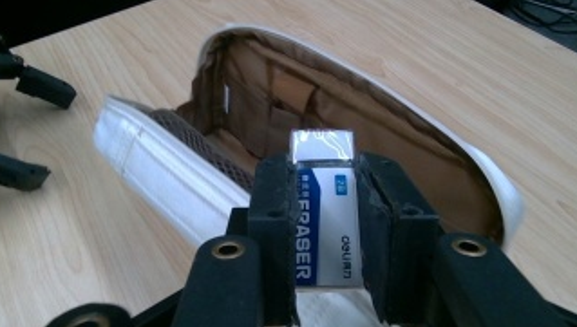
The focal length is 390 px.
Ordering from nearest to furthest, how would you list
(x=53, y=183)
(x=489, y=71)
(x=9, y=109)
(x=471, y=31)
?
(x=53, y=183) → (x=9, y=109) → (x=489, y=71) → (x=471, y=31)

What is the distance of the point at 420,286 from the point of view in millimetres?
73

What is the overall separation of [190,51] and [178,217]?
0.819ft

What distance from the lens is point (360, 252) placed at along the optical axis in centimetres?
8.4

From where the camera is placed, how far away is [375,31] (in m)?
0.408

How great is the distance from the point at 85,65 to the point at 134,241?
204mm

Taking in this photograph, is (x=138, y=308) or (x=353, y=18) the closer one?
(x=138, y=308)

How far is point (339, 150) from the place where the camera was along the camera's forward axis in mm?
92

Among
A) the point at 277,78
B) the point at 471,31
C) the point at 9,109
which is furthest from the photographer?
the point at 471,31

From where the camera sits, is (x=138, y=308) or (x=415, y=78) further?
(x=415, y=78)

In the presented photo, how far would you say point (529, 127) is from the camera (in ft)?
1.066

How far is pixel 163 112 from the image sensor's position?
0.790 ft

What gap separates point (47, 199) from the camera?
0.279m

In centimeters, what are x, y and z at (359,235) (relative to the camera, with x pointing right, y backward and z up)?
(1.5, -8.6, -1.6)

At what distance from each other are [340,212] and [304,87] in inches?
5.71

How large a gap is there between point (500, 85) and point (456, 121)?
7.0 centimetres

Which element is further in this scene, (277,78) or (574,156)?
(574,156)

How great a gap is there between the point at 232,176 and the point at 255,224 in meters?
0.112

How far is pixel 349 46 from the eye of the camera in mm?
392

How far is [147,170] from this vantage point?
0.190m

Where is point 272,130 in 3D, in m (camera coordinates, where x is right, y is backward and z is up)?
(-0.011, -0.262, 0.022)

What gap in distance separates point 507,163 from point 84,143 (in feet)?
1.089

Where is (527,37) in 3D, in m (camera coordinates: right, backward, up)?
(0.249, -0.404, 0.132)
